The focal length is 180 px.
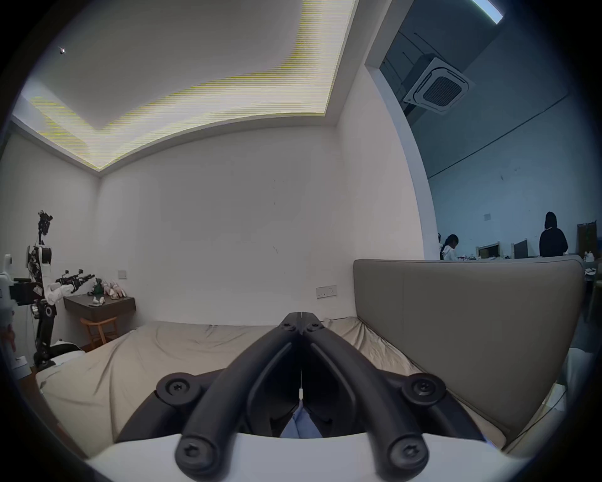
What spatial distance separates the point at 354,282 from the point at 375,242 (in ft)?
1.41

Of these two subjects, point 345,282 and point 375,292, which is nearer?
point 375,292

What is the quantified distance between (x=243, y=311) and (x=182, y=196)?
119.4 centimetres

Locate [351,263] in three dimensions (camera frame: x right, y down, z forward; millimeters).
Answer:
(427, 182, 1463)

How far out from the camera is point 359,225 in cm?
137.8

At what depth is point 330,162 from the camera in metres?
1.52

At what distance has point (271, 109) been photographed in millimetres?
1366

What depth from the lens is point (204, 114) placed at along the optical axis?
49.31 inches

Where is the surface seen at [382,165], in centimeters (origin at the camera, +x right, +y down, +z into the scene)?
(48.3, -44.8, 92.3)

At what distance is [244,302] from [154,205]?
4.373ft

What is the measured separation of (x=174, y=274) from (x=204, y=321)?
0.51m

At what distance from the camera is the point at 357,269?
1.33 metres

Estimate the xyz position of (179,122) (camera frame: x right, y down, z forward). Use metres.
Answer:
(-1.208, -1.181, 1.238)

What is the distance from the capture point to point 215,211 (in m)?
1.43

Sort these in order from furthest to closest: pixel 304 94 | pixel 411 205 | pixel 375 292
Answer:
pixel 304 94
pixel 375 292
pixel 411 205

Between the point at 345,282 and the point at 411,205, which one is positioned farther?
the point at 345,282

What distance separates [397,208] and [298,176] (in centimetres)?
93.3

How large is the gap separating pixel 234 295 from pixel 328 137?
1695 millimetres

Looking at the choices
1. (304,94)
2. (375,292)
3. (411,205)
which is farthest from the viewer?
(304,94)

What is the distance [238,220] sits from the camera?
1439 mm

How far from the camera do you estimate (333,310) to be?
143.0 centimetres

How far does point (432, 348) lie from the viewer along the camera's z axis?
49.0 centimetres

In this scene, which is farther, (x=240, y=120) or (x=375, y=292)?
(x=240, y=120)
